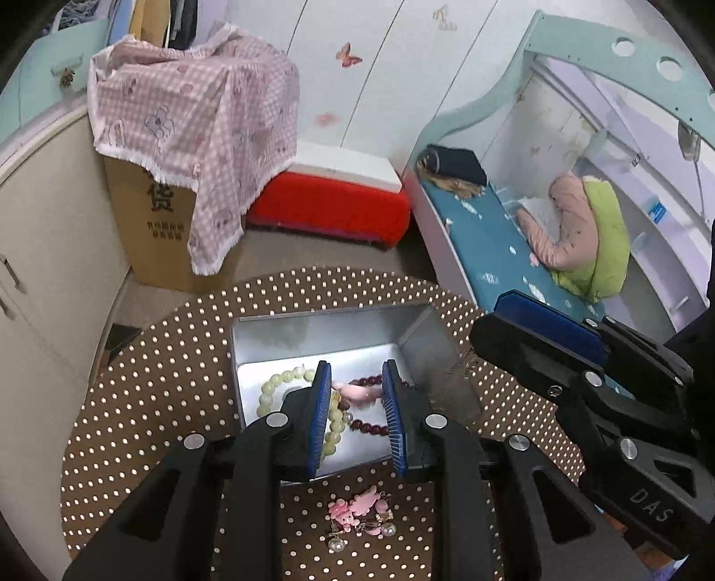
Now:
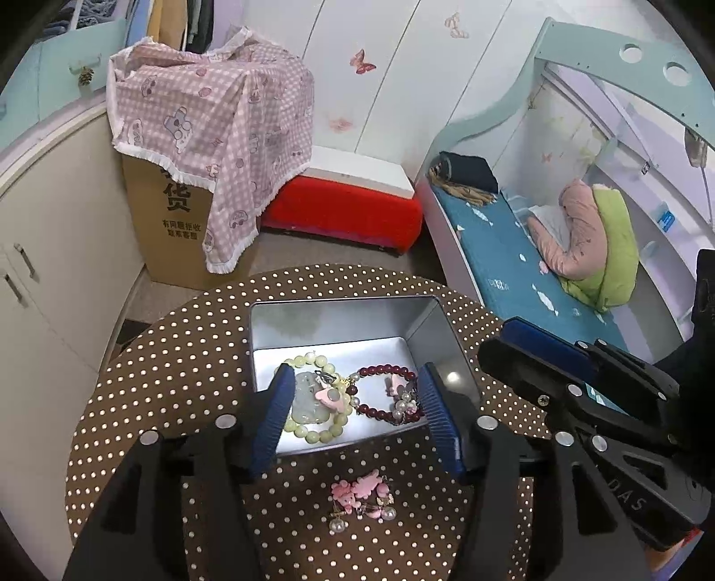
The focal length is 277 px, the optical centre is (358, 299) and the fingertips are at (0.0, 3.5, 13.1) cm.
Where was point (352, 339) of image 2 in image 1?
[343, 348]
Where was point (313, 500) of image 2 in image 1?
[310, 520]
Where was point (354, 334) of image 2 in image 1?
[345, 342]
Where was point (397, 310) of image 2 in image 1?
[389, 316]
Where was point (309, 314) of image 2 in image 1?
[295, 323]
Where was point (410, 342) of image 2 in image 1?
[404, 349]
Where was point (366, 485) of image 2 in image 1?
[364, 503]
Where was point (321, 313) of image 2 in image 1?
[308, 322]
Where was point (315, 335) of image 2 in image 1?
[304, 346]
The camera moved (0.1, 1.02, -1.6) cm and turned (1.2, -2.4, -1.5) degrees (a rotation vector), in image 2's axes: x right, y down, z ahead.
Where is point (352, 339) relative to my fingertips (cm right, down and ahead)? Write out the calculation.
Same point in image 1: (343, 348)
Lens distortion: small
Corrected for the turn = (343, 348) rotated by (-1.2, 2.4, 1.5) degrees = (353, 354)
Disparity in y = 354 - 339 = 15 px
Pixels from centre = 354 - 299 = 55 px
Depth = (focal length * move down - pixels from centre * move ahead) / disparity = (277 * 1.02 - 55 * (-1.6)) / 15 = (282.54 - (-88)) / 15 = 370.54 / 15 = 24.7 cm
Right of the camera = (x - centre x) * depth / focal length = (352 - 358) * 24.7 / 277 = -0.5 cm
Down from the camera = (y - centre y) * depth / focal length = (339 - 299) * 24.7 / 277 = 3.6 cm
From the fingertips = (right, down, depth) - fingertips = (-0.5, 3.6, 24.7) - (0.0, 3.5, 13.1) = (-0.5, 0.1, 11.6) cm
Between the fingers? no
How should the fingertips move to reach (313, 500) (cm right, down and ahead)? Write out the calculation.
Same point in image 1: (310, 520)
Lens distortion: too large to triangulate
Estimated depth ~ 15.4 cm
Right of the camera ~ -3.2 cm
Down from the camera ~ 14.1 cm
From the fingertips = (right, down, depth) - fingertips = (-3.2, 14.1, 15.4) - (0.0, 3.5, 13.1) = (-3.2, 10.6, 2.3) cm
Between the fingers? no
